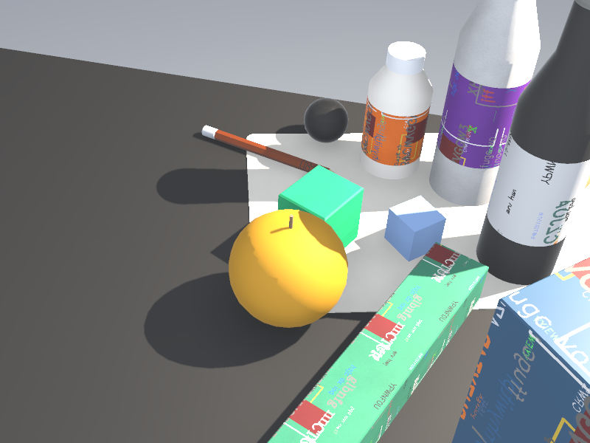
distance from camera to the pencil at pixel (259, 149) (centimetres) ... 68.6
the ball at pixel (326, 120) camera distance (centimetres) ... 68.2
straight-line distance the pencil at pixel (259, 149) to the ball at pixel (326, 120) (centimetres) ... 6.4
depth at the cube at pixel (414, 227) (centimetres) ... 58.5
